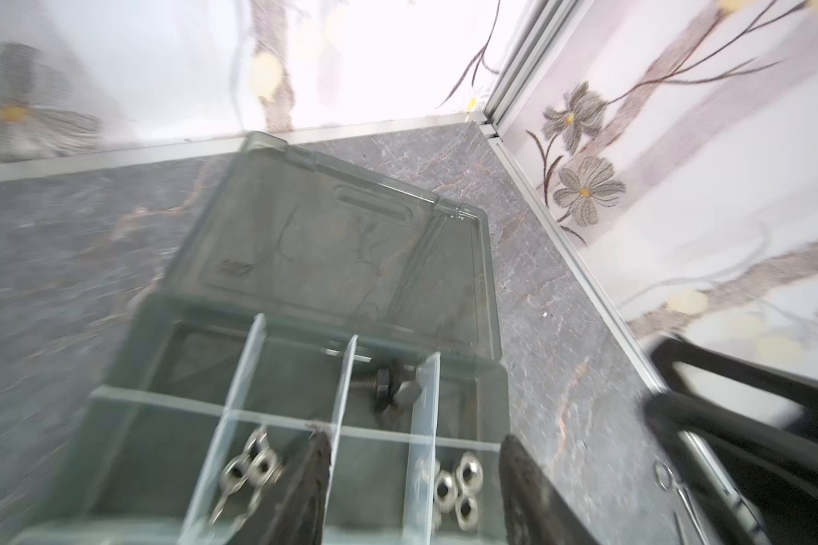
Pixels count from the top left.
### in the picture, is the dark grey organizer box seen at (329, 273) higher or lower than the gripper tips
The dark grey organizer box seen at (329, 273) is higher in the picture.

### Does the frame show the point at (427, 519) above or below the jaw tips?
The point at (427, 519) appears below the jaw tips in the frame.

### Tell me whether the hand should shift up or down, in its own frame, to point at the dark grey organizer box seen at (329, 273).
The gripper should go down.

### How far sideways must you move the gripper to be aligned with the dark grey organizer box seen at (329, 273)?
Around 85 mm to the left.

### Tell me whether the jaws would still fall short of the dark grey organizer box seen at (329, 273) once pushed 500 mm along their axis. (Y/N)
N

